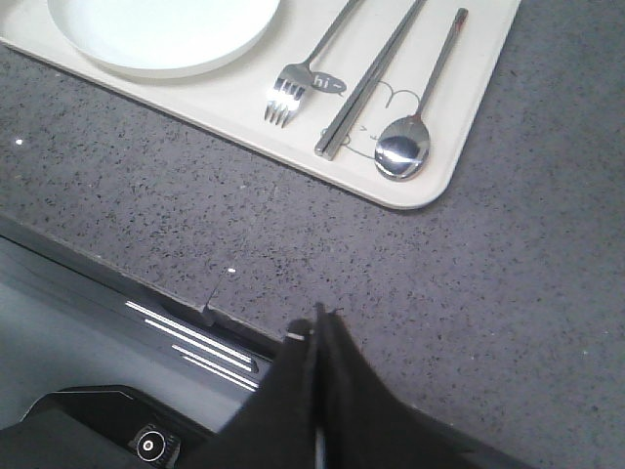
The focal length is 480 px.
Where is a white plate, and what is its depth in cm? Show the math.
Pixel: (142, 38)
Opposite edges: (68, 39), (258, 39)
Apparent span = 258 - 68 = 190 px
Actual span ≈ 14.4 cm
Depth = focal length · actual span / apparent span = 480 · 14.4 / 190 = 36.4 cm
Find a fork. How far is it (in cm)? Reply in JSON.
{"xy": [296, 77], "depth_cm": 35.6}
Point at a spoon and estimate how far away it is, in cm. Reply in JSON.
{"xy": [402, 149], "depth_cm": 33.5}
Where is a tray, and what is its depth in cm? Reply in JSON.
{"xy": [222, 100], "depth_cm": 36.1}
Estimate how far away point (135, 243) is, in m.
0.31
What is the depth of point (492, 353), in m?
0.29
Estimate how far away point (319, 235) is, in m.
0.32
